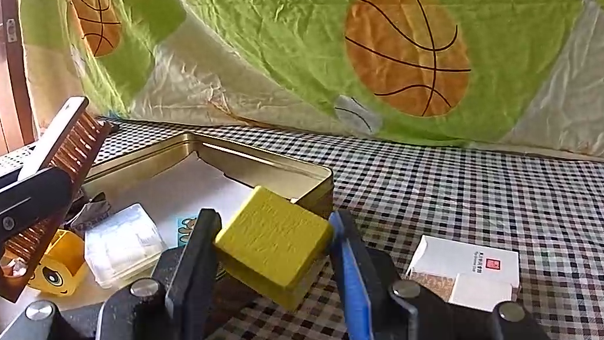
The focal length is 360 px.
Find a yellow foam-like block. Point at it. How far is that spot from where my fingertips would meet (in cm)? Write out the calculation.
Where the fingertips would meet: at (275, 225), depth ≈ 12.9 cm
Yellow foam-like block: at (273, 245), depth ≈ 9.8 cm
Ahead = object depth − fingertip depth = 9.8 − 12.9 = -3.1 cm
Right of the fingertips ≈ -0.1 cm
Down from the fingertips ≈ -0.3 cm
Total distance = √(ahead² + right² + down²) = √((-3.1)² + (-0.1)² + (-0.3)²) = 3.1 cm
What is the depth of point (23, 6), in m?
0.58
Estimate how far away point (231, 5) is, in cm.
46.5
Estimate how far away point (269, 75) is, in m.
0.49
